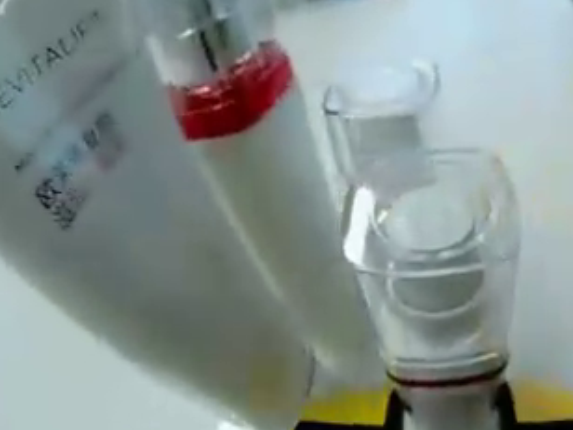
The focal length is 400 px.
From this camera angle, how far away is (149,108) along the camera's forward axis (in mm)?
81

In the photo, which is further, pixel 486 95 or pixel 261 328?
pixel 486 95

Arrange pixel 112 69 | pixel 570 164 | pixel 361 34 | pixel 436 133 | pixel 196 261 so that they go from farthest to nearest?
pixel 361 34
pixel 436 133
pixel 570 164
pixel 196 261
pixel 112 69

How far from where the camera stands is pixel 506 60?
1.079 ft

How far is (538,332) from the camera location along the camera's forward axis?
0.476 feet

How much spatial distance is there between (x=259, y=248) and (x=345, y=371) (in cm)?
8.1

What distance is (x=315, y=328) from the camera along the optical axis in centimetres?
15.6

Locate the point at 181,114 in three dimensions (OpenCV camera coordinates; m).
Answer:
(-0.030, -0.026, 0.103)

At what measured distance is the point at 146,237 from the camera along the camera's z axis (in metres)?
0.08

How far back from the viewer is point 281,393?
4.73 inches

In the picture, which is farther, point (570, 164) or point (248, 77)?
point (570, 164)

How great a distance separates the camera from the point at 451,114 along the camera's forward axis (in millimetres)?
285

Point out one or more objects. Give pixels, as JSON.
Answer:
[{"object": "clear-capped pump bottle", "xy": [438, 317]}]

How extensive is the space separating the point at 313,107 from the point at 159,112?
0.29 m

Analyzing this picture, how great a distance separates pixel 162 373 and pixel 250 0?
97mm

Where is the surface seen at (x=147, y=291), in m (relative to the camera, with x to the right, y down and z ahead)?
(-0.030, 0.015, 0.078)

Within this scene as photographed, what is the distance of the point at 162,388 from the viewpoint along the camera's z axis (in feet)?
0.65

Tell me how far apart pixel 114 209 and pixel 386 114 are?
64 millimetres
